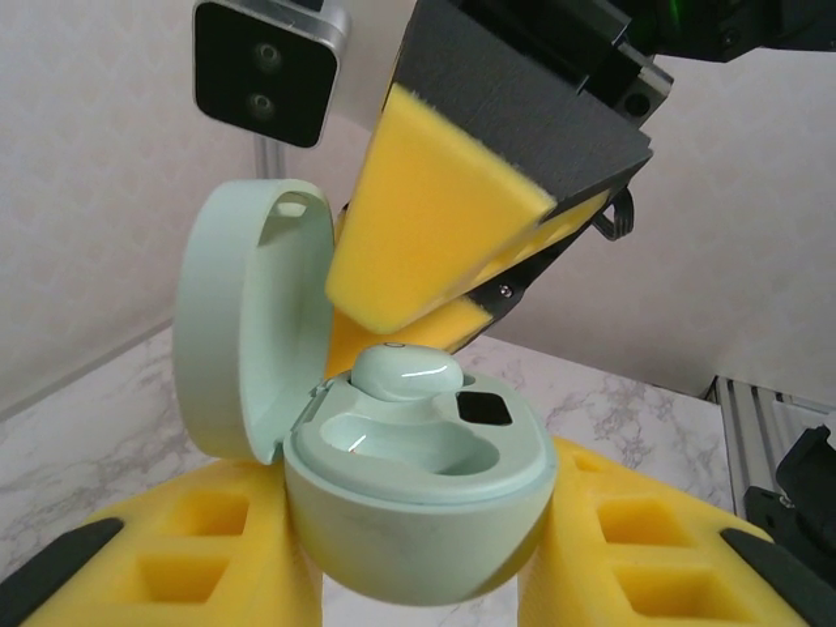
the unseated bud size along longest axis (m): 0.021
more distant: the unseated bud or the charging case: unseated bud
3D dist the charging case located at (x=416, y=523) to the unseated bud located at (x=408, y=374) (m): 0.036
